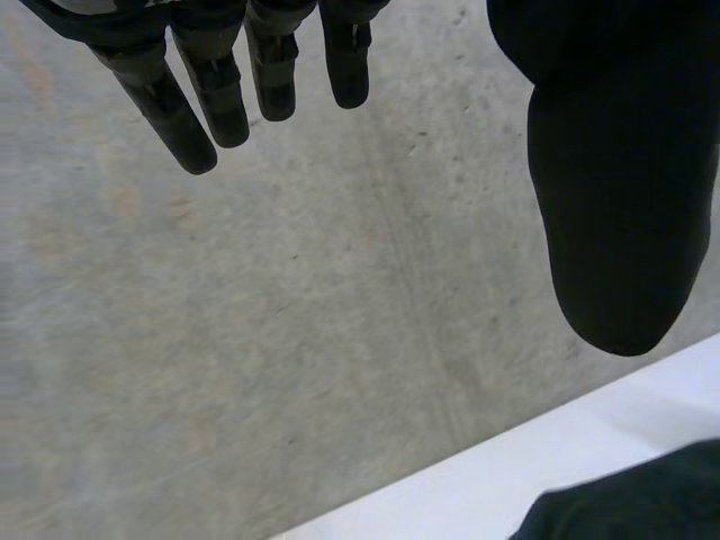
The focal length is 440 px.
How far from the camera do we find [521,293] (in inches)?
24.62

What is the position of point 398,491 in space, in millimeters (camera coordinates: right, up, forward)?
(48, -277, 560)

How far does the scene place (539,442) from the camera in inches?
22.36

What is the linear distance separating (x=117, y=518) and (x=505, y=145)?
26.68 inches

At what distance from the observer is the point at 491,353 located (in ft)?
2.02

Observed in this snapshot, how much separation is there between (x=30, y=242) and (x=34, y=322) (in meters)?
0.09

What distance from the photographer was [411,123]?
588 millimetres

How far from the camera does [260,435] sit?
540mm

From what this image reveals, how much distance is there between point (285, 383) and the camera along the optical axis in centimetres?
54.7

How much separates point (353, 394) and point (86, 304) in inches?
13.07

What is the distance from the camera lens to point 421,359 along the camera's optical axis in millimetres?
591

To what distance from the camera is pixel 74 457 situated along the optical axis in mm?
491

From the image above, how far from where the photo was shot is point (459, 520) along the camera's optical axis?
18.77 inches

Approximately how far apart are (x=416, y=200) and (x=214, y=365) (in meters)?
0.33

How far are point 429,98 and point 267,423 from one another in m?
0.47

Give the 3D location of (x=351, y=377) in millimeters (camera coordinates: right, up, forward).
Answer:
(-12, -133, 568)

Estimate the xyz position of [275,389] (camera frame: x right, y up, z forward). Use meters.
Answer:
(-0.106, -0.143, 0.544)

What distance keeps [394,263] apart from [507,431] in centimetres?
28.6
